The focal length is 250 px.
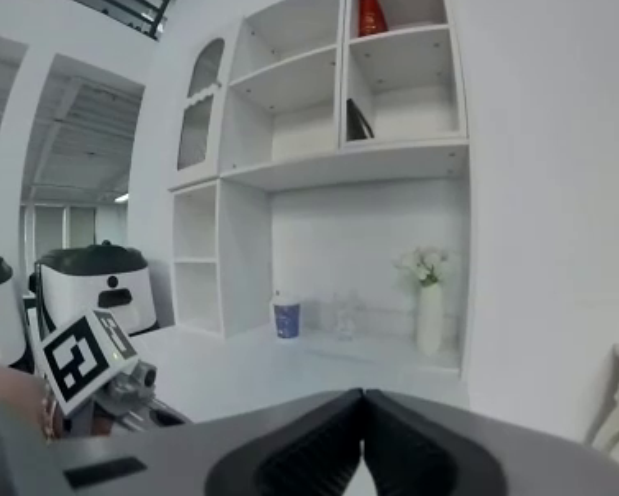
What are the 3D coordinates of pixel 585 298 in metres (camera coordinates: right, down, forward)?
(0.779, 0.132, 0.423)

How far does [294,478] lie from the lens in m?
0.059

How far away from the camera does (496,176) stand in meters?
0.573

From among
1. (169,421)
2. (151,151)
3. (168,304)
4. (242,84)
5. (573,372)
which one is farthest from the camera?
(151,151)

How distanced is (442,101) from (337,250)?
1.971 feet

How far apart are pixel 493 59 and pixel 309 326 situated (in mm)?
1117

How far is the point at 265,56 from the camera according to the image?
0.899 meters

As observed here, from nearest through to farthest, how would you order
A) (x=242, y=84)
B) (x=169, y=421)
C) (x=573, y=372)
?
(x=169, y=421) < (x=573, y=372) < (x=242, y=84)

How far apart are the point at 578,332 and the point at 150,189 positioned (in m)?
2.191

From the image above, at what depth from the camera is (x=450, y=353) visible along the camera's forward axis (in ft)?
1.701

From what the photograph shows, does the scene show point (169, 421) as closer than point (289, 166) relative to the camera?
Yes

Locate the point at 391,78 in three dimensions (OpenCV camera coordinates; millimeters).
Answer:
(229, -536, 663)

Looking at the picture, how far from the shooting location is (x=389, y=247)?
0.742 metres

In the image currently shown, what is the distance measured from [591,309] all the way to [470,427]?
2.750ft

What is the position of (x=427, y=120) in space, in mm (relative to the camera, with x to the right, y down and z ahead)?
(350, -408, 671)

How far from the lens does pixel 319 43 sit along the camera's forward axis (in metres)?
0.867

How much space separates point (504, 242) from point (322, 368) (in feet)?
1.998

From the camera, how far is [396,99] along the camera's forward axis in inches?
28.41

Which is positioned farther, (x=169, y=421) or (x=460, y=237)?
(x=460, y=237)

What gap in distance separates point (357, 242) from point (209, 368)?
563mm

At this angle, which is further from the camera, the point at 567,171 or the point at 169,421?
the point at 567,171

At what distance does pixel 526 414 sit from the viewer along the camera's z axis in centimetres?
48.9

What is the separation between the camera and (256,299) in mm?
910
